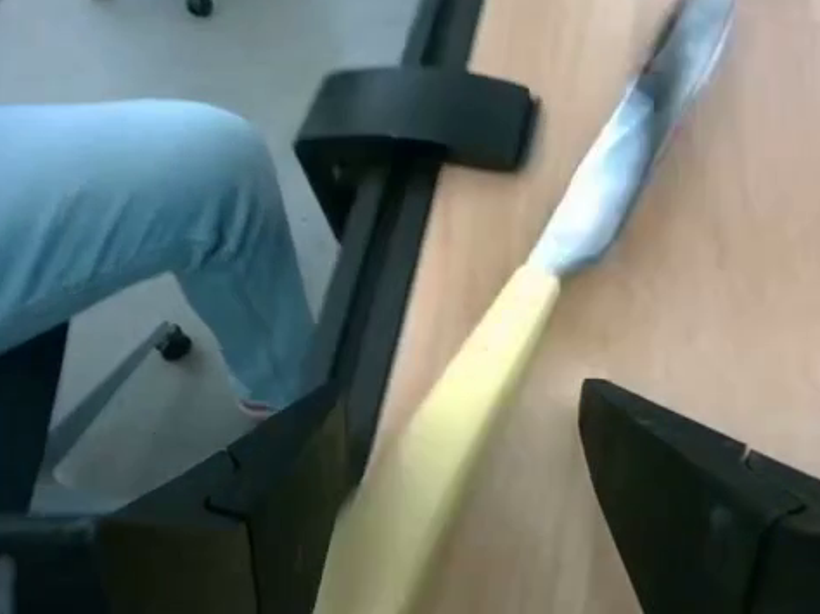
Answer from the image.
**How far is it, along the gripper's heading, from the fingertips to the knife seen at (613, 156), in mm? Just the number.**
26

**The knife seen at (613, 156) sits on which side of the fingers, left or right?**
right

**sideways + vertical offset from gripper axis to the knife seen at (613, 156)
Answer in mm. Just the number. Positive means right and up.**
33, 44

